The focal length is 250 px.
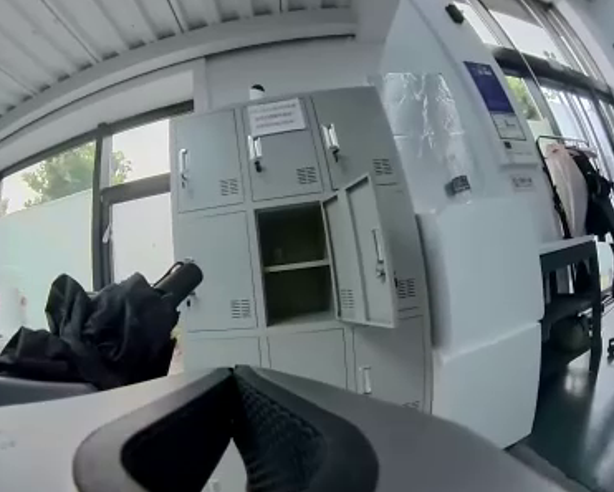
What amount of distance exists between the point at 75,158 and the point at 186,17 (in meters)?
1.567

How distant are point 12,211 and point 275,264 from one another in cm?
286.6

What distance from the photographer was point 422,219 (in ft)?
3.013

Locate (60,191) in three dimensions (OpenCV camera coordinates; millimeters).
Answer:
(-2158, -515, 1498)

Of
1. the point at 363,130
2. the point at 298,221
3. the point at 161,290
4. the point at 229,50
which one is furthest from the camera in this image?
the point at 229,50

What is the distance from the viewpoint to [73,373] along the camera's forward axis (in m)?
0.101

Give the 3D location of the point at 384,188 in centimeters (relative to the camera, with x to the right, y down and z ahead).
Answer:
(28.5, -20.6, 91.8)

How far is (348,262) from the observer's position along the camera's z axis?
2.652ft

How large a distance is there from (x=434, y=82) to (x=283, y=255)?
1.136 meters

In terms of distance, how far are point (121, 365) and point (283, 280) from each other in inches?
43.45

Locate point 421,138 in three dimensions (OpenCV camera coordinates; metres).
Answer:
(0.497, -0.442, 1.024)

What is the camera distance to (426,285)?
2.908ft

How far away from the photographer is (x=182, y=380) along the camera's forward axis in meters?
0.083

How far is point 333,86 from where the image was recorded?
1.453 metres

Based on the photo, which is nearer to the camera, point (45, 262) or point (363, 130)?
point (363, 130)

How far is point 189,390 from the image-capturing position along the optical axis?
76 millimetres

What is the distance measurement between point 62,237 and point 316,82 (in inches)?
92.36

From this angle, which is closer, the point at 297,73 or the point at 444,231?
the point at 444,231

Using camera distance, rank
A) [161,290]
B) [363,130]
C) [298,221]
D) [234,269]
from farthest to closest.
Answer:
[298,221] > [363,130] > [234,269] > [161,290]

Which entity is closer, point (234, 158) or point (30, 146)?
point (234, 158)

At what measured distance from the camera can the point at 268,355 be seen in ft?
2.662

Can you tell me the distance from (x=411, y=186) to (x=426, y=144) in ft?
0.707

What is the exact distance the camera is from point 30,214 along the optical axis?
1.438 meters
